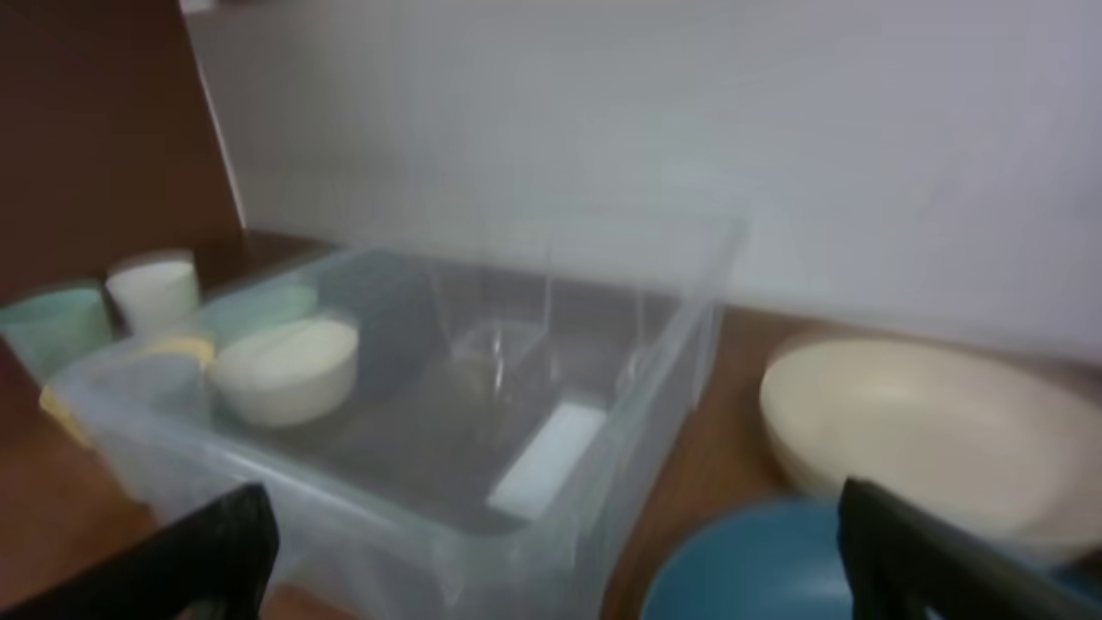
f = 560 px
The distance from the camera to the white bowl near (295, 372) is 38.2 cm.
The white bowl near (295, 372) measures 9.2 cm across.
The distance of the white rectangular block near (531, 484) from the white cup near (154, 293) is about 43.5 cm.
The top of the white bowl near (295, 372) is 9.0 cm above the table.
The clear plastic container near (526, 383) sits 47.0 cm from the camera.
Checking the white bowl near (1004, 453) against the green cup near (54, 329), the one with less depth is the white bowl.
